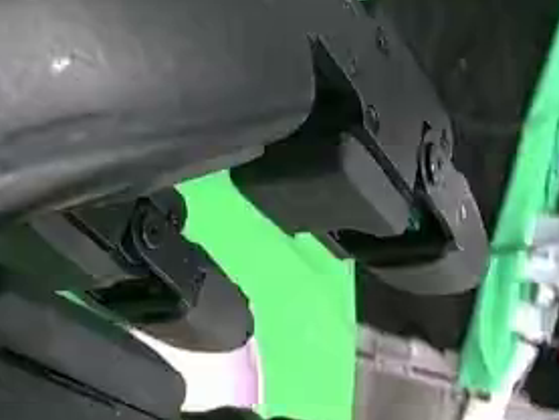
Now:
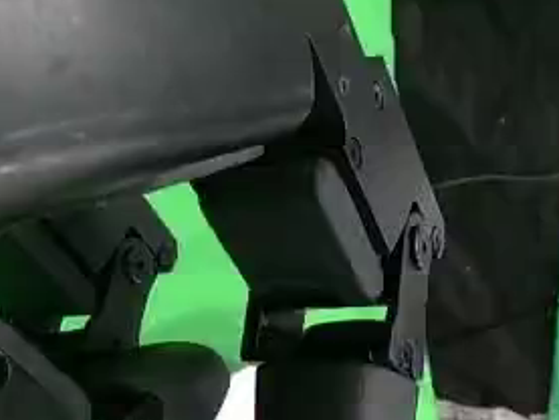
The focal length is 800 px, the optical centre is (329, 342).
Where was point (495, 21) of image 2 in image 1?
out of view
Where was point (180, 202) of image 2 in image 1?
hidden
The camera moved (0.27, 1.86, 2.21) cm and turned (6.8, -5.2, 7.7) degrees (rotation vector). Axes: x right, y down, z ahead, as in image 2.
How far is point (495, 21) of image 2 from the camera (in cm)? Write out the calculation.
Same point in image 1: out of view, so can't triangulate
Depth ≈ 86.0 cm
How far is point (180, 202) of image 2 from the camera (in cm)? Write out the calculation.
Same point in image 1: hidden, so can't triangulate
Depth ≈ 29.1 cm
